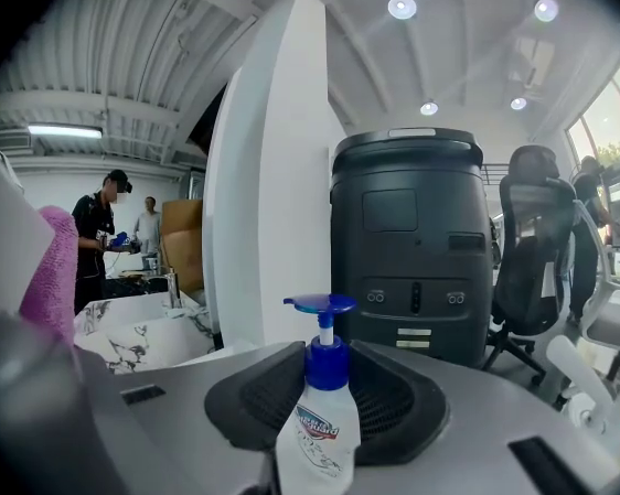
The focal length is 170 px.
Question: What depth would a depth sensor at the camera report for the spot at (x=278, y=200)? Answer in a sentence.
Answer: The camera depth at the spot at (x=278, y=200) is 0.320 m.

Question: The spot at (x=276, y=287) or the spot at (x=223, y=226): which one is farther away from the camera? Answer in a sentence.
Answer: Between the spot at (x=276, y=287) and the spot at (x=223, y=226), the object deeper in the scene is the spot at (x=223, y=226).

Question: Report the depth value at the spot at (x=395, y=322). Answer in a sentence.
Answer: The estimated depth of the spot at (x=395, y=322) from the camera is 0.413 m.

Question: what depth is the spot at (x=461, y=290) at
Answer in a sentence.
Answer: The spot at (x=461, y=290) sits 0.344 m from the camera.

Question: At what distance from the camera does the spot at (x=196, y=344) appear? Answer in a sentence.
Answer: Seen from the camera, the spot at (x=196, y=344) lies at a depth of 0.423 m.

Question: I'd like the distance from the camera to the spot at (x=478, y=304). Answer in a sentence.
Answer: The range from the camera to the spot at (x=478, y=304) is 0.322 m.

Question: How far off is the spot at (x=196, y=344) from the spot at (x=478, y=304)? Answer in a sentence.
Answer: The real-world distance between the spot at (x=478, y=304) and the spot at (x=196, y=344) is approximately 0.852 m.

